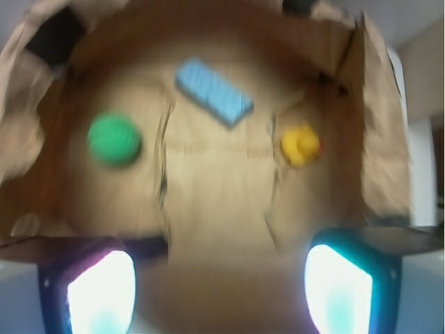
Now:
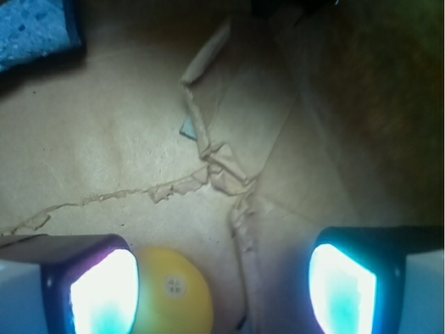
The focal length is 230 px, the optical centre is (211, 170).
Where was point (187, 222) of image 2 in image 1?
[258, 169]
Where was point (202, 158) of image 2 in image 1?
[272, 144]
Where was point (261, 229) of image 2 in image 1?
[287, 181]
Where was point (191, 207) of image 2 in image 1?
[261, 163]
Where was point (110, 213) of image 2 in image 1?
[229, 156]
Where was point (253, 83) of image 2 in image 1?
[306, 115]
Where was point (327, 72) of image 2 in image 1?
[343, 121]
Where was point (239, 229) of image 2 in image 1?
[278, 178]
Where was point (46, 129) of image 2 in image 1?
[209, 112]
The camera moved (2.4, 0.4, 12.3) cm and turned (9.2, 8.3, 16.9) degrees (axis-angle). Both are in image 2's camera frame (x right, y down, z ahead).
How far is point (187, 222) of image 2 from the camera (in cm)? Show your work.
Match in image 1: (258, 169)
Lens distortion: small
Corrected for the turn = (258, 169) rotated by (-9.2, -8.3, -16.9) degrees = (228, 197)
Disparity in x = 228 - 187 = 41 px
Pixels from centre = 228 - 211 = 17 px
Depth = (focal length · move right - pixels from centre · move ahead) / disparity = (230 · 2.4 - 17 · 12.3) / 41 = (552 - 209.1) / 41 = 342.9 / 41 = 8.4 cm
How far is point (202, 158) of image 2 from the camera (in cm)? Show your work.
Match in image 1: (272, 144)
Lens distortion: small
Corrected for the turn = (272, 144) rotated by (-9.2, -8.3, -16.9) degrees = (233, 170)
Disparity in x = 233 - 202 = 31 px
Pixels from centre = 233 - 211 = 22 px
Depth = (focal length · move right - pixels from centre · move ahead) / disparity = (230 · 2.4 - 22 · 12.3) / 31 = (552 - 270.6) / 31 = 281.4 / 31 = 9.1 cm
